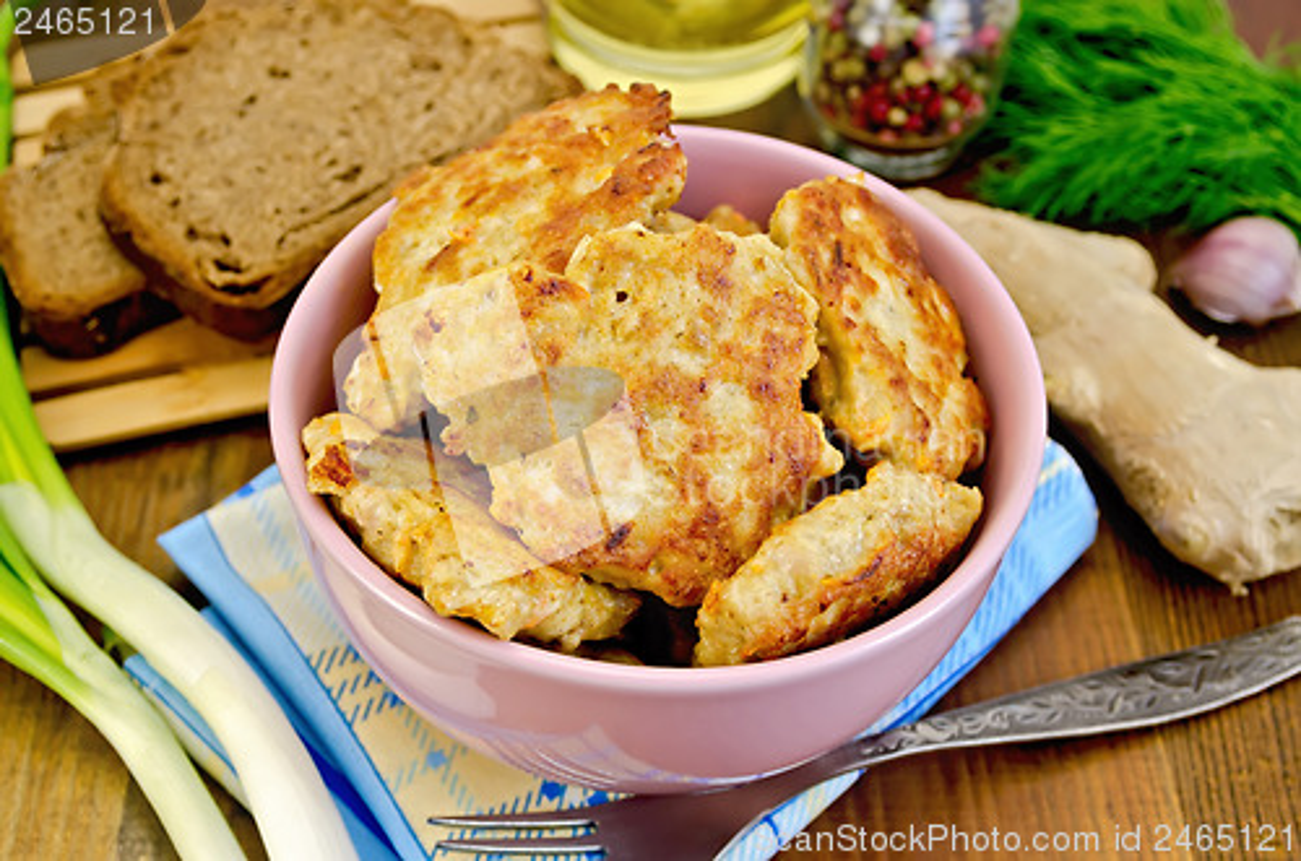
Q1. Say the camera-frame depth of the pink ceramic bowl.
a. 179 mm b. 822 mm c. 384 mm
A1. c.

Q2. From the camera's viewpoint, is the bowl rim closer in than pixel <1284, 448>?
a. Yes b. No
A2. a.

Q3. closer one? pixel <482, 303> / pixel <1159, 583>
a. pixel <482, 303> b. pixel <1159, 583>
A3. a.

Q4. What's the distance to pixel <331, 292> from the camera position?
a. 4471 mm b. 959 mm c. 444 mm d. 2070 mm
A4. c.

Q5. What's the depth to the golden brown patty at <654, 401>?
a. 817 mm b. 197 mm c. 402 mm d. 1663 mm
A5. c.

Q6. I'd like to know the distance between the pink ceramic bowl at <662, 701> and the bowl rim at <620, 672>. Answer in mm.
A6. 10 mm.

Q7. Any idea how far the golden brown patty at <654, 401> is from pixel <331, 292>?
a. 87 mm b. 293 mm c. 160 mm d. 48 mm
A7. a.

